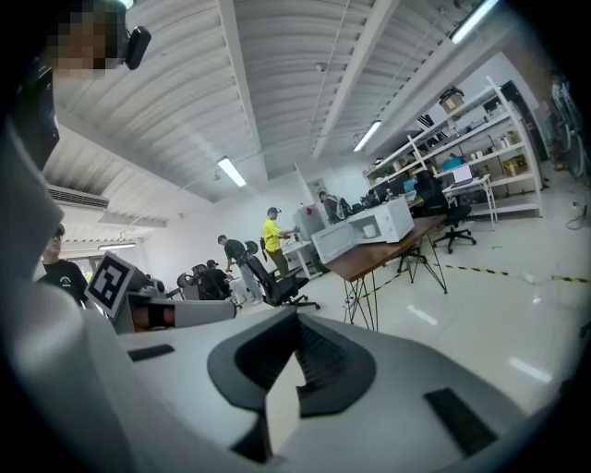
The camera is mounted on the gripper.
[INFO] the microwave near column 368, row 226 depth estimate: 99 centimetres
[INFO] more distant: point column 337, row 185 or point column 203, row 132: point column 337, row 185
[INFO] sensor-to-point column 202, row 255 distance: 348 centimetres
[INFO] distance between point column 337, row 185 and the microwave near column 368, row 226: 316 centimetres
